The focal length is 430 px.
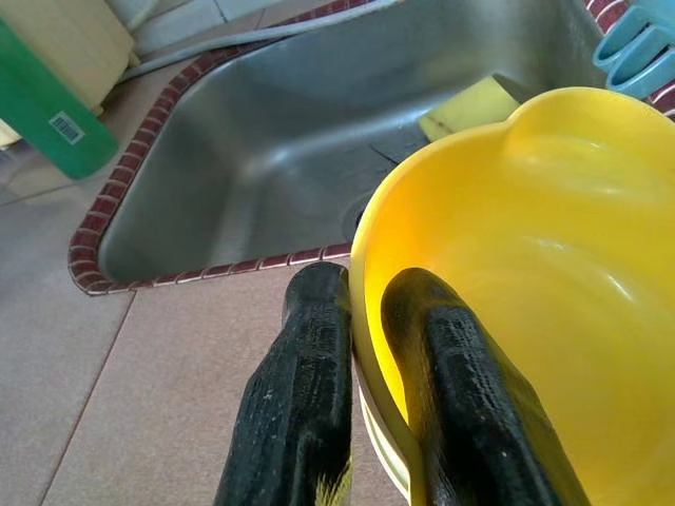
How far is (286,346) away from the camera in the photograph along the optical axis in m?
0.071

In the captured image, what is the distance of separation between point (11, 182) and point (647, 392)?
1.939 feet

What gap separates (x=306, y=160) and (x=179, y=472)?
16.71 inches

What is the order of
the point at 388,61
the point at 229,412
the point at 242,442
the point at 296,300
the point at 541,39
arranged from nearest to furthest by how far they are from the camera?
1. the point at 242,442
2. the point at 296,300
3. the point at 229,412
4. the point at 541,39
5. the point at 388,61

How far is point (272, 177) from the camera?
55.0cm

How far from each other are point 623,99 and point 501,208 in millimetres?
45

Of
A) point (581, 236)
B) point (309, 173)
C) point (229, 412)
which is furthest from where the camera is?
point (309, 173)

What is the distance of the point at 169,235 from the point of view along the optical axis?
0.413 m

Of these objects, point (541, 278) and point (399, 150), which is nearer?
point (541, 278)

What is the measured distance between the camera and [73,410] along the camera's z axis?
23.2cm

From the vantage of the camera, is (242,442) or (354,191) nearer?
(242,442)

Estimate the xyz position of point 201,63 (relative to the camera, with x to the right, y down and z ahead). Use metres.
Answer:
(-0.158, -0.216, 0.488)

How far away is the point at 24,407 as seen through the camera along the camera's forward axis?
0.248m

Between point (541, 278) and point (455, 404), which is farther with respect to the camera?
point (541, 278)

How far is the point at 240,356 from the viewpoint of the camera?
0.689ft

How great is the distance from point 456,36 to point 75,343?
43.7cm

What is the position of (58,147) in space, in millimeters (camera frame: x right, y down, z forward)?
(-253, -94, 382)

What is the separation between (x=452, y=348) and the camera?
2.64 inches

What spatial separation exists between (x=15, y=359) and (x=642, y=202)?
1.154ft

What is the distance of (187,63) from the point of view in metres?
0.498

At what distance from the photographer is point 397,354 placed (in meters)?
0.092

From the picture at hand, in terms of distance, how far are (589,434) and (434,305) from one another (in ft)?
0.272

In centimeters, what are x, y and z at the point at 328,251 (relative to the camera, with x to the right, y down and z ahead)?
(-0.6, 0.0, 23.9)
